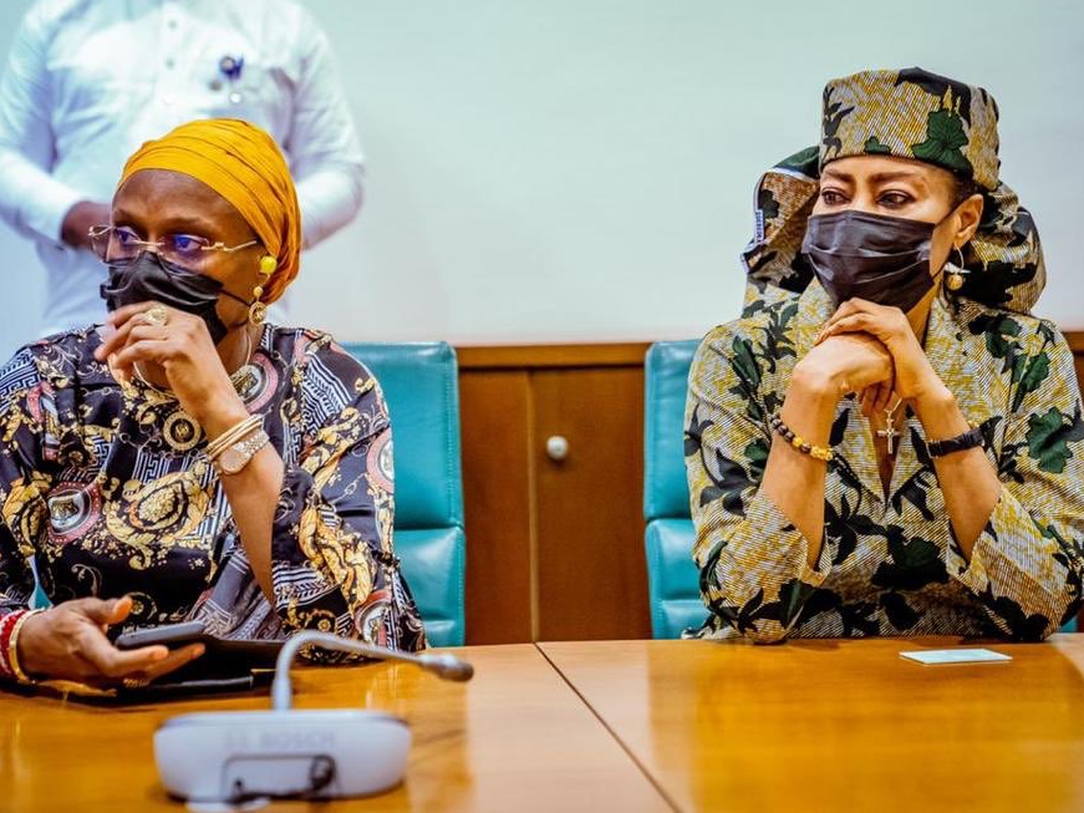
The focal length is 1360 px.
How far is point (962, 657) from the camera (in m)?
1.497
